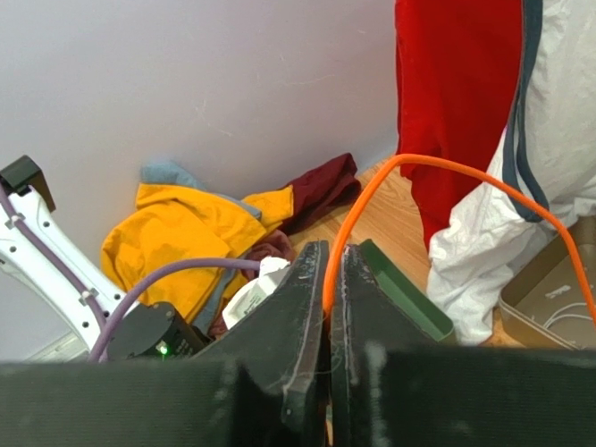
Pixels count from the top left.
What's the z-distance of the spot at (191,116) from the camera?
About 0.894 m from the camera.
distance the spot at (386,31) and the spot at (347,294)
Around 0.970 m.
Quick one: depth of the spot at (7,8)?
0.717 m from the camera.
Say the depth of the spot at (347,294).
Its depth is about 0.104 m.
Along the viewing direction, how far away is the spot at (404,124)?
Around 0.685 m.
